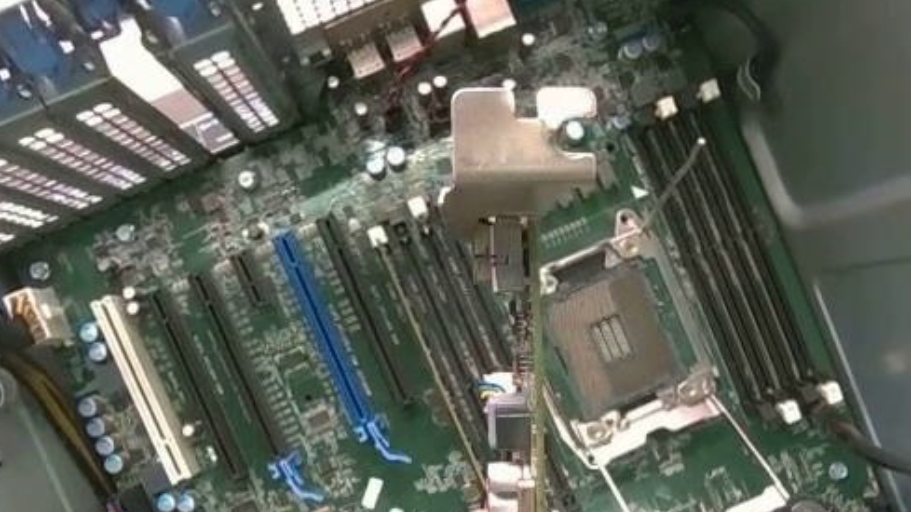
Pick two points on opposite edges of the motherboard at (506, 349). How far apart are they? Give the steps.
Real size ~ 30.5 cm
Edge pixels: (156, 509), (775, 227)
Size in pixels = sqrt((775 - 156)**2 + (509 - 227)**2) = 680 px
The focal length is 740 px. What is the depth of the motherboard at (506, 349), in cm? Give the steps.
Distance from the camera = focal length * real size / size in pixels = 740 * 30.5 / 680 = 33.2 cm
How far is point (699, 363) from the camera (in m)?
0.33
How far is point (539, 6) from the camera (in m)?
0.33
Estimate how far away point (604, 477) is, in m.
0.31
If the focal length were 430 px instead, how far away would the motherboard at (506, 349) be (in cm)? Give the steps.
Distance from the camera = focal length * real size / size in pixels = 430 * 30.5 / 680 = 19.3 cm
